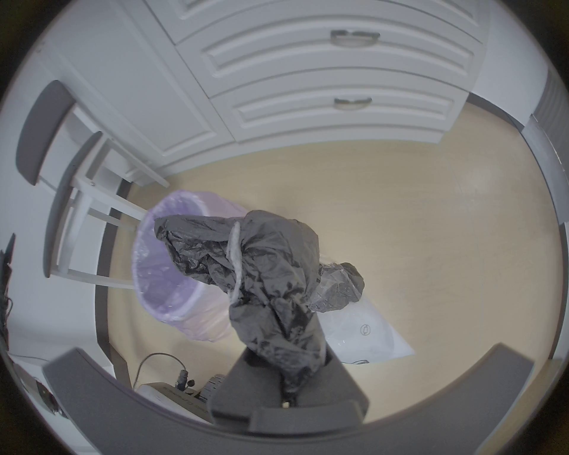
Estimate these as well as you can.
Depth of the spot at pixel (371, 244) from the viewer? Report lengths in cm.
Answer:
Approximately 37.4 cm
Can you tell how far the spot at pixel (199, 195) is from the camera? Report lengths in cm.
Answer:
Approximately 23.9 cm
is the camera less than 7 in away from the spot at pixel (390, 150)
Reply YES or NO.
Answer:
NO
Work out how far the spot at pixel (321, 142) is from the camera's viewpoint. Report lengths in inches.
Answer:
Approximately 20.2 in
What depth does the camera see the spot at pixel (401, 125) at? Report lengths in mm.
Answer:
Approximately 382 mm
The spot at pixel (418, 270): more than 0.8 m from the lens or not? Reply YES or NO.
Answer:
NO
